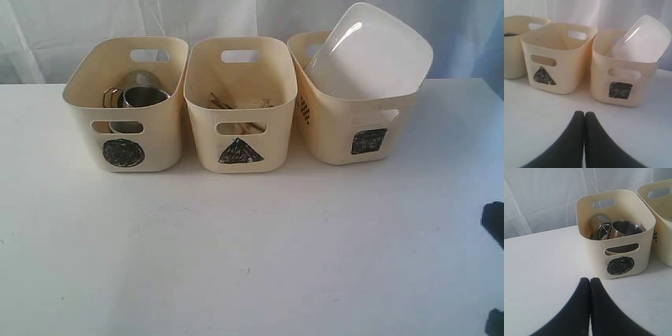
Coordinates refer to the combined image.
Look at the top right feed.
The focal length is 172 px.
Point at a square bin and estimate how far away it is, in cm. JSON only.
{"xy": [602, 82], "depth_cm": 46.1}
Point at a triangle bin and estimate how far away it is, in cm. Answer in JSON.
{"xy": [574, 59], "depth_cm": 46.9}
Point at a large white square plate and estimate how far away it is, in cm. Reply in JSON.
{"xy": [644, 40], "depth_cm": 52.5}
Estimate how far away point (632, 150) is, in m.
0.06
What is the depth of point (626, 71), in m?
0.45
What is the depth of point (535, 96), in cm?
49.7
